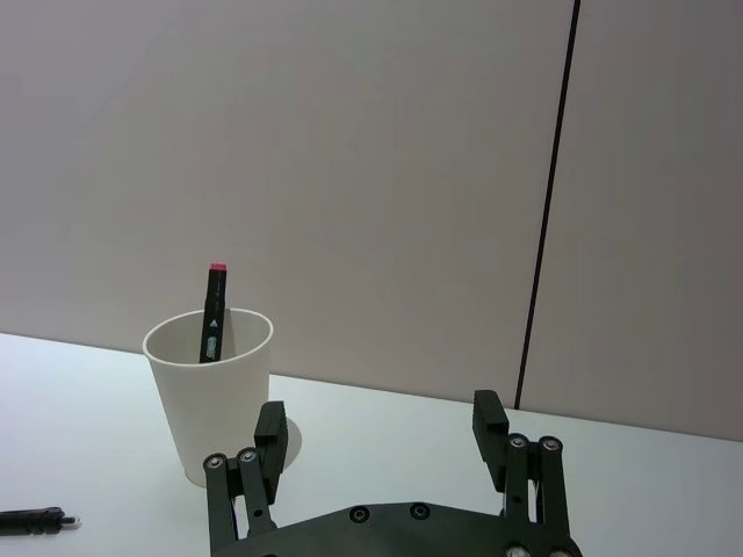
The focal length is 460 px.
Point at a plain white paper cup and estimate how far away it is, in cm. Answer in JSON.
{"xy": [213, 400], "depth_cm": 29.8}
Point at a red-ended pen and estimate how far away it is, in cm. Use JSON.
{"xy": [213, 325], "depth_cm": 34.8}
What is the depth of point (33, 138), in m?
0.452
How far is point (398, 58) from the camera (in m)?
0.351
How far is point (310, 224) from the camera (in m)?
0.419
